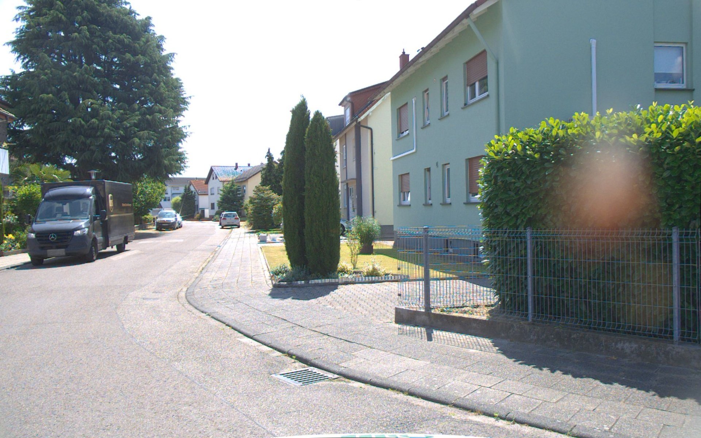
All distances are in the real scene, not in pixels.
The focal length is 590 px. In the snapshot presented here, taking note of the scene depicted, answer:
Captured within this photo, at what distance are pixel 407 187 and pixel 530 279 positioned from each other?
17505 millimetres

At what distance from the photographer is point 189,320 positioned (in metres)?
9.13

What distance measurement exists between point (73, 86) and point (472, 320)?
1590 inches

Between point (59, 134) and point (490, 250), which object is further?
point (59, 134)

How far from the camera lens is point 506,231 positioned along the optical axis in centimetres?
745

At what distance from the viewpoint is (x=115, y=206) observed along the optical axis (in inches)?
897

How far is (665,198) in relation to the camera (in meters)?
5.98

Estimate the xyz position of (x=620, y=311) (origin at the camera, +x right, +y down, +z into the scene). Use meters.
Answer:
(2.88, 1.01, 6.43)

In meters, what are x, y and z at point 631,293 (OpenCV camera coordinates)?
(2.94, 0.79, 6.30)

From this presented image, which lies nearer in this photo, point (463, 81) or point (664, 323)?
point (664, 323)

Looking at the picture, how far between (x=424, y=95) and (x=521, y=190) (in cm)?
1505

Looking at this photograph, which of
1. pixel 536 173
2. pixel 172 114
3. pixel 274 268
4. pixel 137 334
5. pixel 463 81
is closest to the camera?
pixel 536 173

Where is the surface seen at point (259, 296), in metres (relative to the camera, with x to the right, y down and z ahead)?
(-1.84, 1.46, 11.19)

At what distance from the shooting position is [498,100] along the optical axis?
15.1 meters

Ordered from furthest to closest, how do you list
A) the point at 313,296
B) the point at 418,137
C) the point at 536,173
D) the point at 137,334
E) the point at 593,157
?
the point at 418,137, the point at 313,296, the point at 137,334, the point at 536,173, the point at 593,157

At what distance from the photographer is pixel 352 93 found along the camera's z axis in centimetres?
4006

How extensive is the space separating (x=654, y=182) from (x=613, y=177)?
1.36ft

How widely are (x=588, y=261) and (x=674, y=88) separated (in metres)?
11.7

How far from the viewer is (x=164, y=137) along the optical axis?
4338cm

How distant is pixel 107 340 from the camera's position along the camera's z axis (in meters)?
7.69

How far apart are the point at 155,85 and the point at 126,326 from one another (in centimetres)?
3988

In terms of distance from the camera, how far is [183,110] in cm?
4702

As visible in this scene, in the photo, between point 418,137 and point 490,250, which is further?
point 418,137
